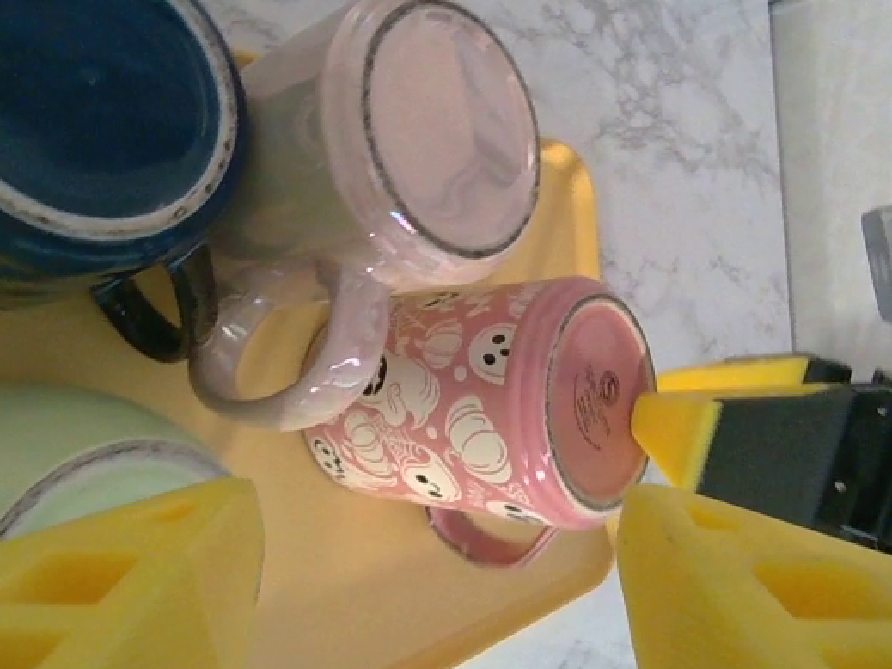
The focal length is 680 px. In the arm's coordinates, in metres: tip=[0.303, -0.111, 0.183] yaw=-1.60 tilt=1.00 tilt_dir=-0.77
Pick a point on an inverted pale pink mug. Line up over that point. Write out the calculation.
Inverted pale pink mug: at (439, 104)
Spot straight below the gripper: (206, 478)
Offset right in the image ≈ 0.052 m
Offset up in the image ≈ 0.098 m
Image right, in the arm's axes = (cos(yaw), sin(yaw)) = (cos(-1.60), sin(-1.60)) = (-0.029, -1.000)
Image up, in the arm's axes = (-sin(yaw), cos(yaw)) = (1.000, -0.029)
Move = offset right × image right + offset up × image up = 0.052 × (-0.029, -1.000) + 0.098 × (1.000, -0.029) = (0.096, -0.055) m
Target = tip + move = (0.303, -0.111) + (0.096, -0.055) = (0.399, -0.166) m
Length of the move = √(0.096² + (-0.055)²) = 0.111 m
Lined up before moving (within 0.02 m)? 0.111 ≥ 0.02, so no
